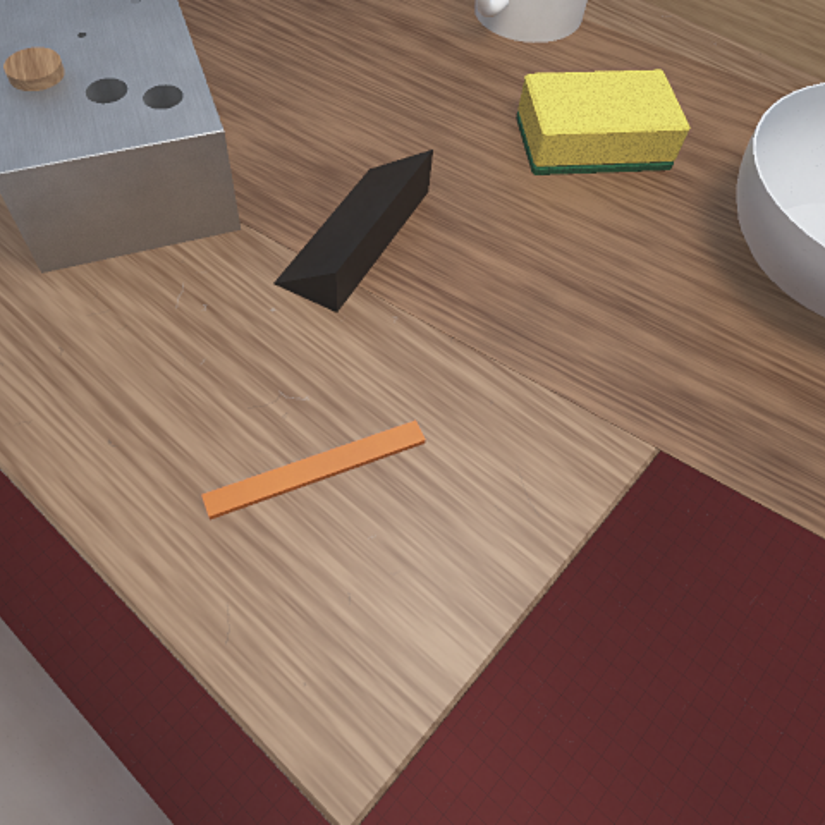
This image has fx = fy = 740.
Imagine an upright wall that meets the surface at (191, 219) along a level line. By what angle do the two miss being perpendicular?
90°

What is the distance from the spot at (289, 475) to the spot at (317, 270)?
11.3 cm

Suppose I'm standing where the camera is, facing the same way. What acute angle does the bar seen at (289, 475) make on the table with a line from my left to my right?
24°

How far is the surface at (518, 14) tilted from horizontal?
90°

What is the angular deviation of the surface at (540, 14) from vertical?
0°

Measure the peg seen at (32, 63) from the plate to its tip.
0.6 cm

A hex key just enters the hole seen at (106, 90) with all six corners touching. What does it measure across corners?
2.2 cm

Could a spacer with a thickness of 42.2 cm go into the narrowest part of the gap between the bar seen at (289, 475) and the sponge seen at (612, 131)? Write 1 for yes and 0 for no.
0

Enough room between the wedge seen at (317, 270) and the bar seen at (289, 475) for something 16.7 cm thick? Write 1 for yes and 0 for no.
0

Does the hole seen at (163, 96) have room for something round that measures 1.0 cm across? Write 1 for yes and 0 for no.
1

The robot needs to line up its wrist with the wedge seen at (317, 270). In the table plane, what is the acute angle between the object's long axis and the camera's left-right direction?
63°

